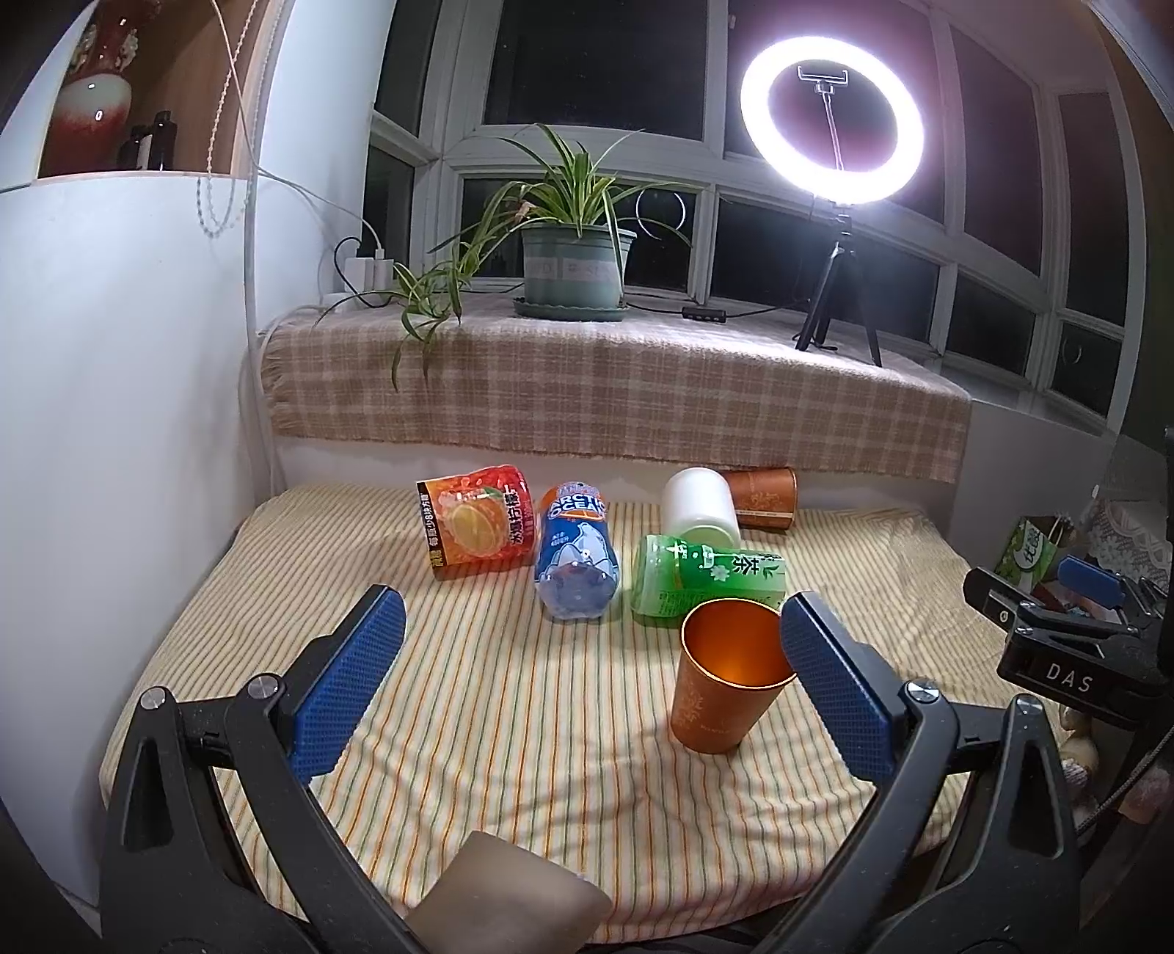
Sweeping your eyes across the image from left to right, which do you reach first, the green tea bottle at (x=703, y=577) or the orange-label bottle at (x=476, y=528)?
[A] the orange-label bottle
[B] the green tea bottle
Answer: [A] the orange-label bottle
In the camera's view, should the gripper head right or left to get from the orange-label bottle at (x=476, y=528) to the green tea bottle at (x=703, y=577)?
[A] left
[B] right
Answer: [B] right
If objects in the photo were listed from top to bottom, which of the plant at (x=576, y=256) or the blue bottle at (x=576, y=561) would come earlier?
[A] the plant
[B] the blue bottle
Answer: [A] the plant
